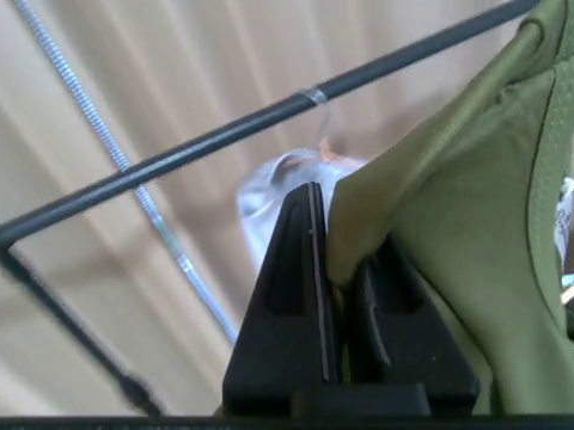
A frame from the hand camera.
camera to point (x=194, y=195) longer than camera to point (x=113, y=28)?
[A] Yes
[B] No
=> A
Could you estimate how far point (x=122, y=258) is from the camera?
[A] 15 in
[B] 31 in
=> B
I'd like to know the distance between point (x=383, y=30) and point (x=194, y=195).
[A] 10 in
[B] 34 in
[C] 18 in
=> C
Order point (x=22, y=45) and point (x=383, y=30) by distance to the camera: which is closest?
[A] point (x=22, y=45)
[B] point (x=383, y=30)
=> A
